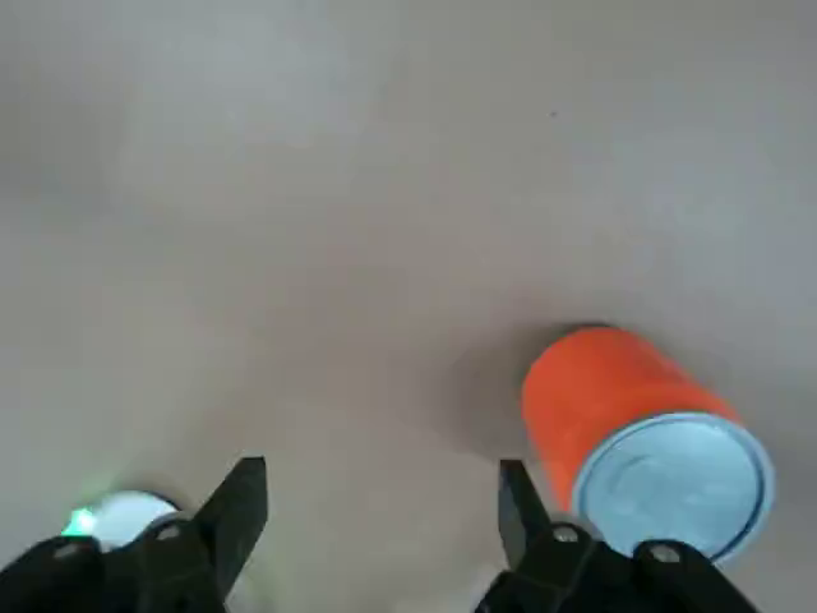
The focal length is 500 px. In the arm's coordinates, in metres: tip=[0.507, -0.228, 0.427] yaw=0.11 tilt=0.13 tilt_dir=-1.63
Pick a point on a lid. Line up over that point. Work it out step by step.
Lid: at (687, 478)
Where the gripper would land: (417, 262)
Gap right in the picture ≈ 0.230 m
Gap up in the picture ≈ -0.154 m
Picture right, in the arm's axes = (cos(yaw), sin(yaw)) = (cos(0.11), sin(0.11)) = (0.994, 0.110)
Picture up, in the arm's axes = (-sin(yaw), cos(yaw)) = (-0.110, 0.994)
Move = gap right × picture right + gap up × picture up = 0.230 × (0.994, 0.110) + (-0.154) × (-0.110, 0.994) = (0.246, -0.128) m
Target = tip + move = (0.507, -0.228) + (0.246, -0.128) = (0.753, -0.356) m
Length of the move = √(0.246² + (-0.128)²) = 0.277 m
Lined up before the move (within 0.02 m)? 0.277 ≥ 0.02, so no
